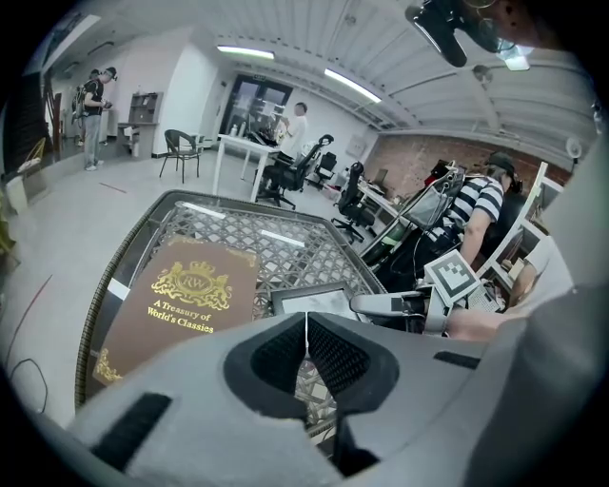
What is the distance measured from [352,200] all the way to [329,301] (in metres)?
2.101

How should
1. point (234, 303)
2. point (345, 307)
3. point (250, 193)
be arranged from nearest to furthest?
point (234, 303), point (345, 307), point (250, 193)

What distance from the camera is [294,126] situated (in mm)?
1810

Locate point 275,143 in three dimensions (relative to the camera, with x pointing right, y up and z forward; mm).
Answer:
(-474, 1647, 2082)

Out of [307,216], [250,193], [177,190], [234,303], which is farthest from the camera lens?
[250,193]

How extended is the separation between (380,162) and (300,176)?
3068 mm

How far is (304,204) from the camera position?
267.9cm

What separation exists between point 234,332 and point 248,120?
2.224 m

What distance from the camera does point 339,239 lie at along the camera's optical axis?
1.785 ft

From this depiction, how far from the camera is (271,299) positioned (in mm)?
246

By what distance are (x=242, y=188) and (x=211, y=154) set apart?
2432mm

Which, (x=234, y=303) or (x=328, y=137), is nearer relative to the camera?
(x=234, y=303)

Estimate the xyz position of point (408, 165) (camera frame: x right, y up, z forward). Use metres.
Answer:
(2.234, 1.662, 2.463)

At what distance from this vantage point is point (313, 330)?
94mm

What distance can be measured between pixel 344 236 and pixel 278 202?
116.9 centimetres

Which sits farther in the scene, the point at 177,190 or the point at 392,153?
the point at 392,153

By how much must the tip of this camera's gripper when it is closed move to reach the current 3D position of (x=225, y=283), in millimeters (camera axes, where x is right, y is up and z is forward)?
(-110, 0, 58)

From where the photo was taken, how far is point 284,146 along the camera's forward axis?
1972 mm

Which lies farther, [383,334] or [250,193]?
[250,193]

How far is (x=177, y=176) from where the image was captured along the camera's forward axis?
1649mm

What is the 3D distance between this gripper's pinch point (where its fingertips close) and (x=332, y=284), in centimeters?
23.0

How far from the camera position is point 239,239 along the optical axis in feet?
1.082

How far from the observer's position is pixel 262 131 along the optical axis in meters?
2.191

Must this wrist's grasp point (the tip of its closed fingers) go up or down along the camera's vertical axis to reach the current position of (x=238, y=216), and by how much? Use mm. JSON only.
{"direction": "up", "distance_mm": 130}

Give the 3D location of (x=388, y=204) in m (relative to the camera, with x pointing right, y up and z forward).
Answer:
(1.393, 0.620, 2.138)

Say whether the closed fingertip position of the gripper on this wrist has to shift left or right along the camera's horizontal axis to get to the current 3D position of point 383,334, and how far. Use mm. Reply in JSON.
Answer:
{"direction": "right", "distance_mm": 37}

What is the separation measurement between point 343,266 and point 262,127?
2.941m
